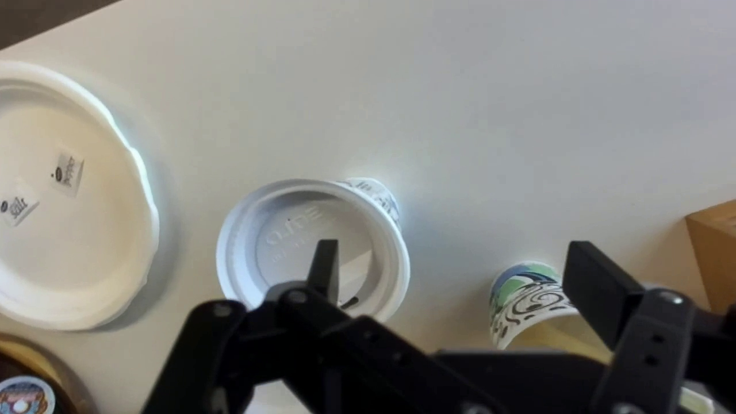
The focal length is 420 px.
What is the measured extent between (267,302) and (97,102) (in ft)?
0.95

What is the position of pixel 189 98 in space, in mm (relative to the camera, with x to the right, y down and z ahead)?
(-143, -87, 331)

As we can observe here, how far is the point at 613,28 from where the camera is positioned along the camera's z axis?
279 millimetres

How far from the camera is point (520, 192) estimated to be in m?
0.31

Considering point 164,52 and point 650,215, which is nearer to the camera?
point 650,215

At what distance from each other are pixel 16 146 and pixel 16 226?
7.2 centimetres

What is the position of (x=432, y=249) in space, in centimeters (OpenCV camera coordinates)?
(4.8, 3.1, 32.9)

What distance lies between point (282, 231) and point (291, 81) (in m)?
0.15

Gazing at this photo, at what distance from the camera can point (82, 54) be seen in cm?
33.6

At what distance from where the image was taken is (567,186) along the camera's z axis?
0.30 metres

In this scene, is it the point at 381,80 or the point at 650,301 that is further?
the point at 381,80

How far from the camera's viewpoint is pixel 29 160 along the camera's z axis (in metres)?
0.36

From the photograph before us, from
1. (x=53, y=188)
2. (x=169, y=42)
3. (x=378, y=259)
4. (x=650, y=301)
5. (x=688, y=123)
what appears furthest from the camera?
(x=53, y=188)

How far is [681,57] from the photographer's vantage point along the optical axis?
10.88 inches

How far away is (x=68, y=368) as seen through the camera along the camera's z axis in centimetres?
40.5

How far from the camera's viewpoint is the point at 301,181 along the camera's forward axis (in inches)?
8.22

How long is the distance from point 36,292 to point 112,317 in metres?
0.09
